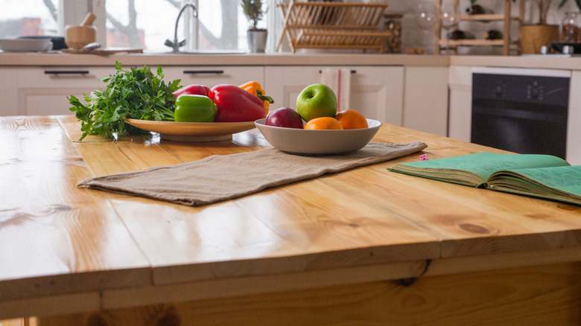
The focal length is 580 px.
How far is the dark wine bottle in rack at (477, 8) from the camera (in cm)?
369.7
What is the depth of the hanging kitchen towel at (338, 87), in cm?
336.7
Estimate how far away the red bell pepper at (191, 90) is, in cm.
140.8
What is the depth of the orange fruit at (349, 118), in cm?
116.9
